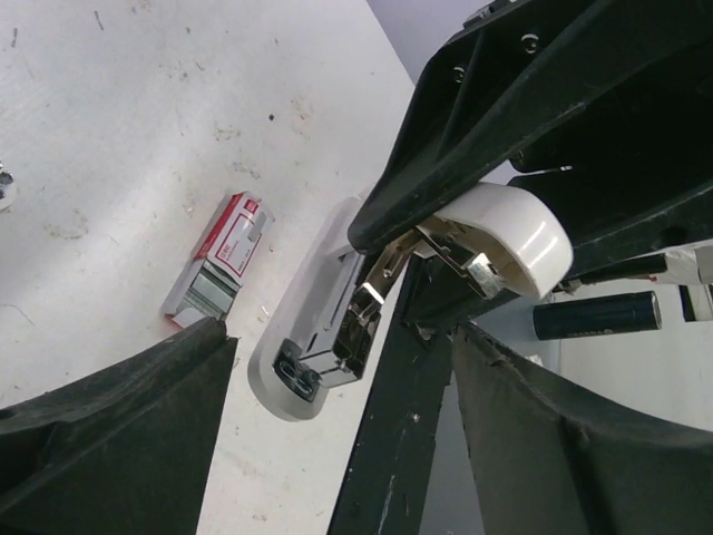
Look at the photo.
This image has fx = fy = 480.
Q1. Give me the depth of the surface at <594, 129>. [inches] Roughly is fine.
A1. 6 in from the camera.

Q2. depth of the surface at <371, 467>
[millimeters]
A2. About 461 mm from the camera.

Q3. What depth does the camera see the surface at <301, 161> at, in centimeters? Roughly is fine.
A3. It's roughly 46 cm from the lens.

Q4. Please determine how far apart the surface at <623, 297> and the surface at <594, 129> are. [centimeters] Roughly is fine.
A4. About 79 cm.

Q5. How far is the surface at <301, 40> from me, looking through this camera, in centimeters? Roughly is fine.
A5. That's 50 cm.

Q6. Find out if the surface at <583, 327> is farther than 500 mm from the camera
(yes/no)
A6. yes

